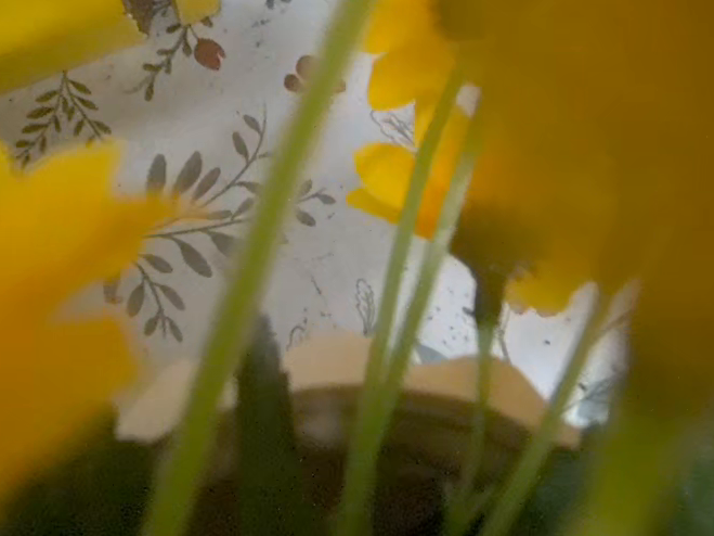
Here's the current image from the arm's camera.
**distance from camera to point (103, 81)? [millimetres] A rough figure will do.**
It's about 202 mm away.

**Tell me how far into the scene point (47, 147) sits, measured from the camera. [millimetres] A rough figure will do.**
It's 192 mm away.

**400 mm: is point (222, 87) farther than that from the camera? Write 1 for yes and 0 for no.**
0

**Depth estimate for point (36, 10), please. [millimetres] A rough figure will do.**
About 197 mm.

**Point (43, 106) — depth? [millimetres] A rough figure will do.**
Roughly 197 mm.

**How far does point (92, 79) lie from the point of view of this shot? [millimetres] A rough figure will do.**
Maybe 201 mm.

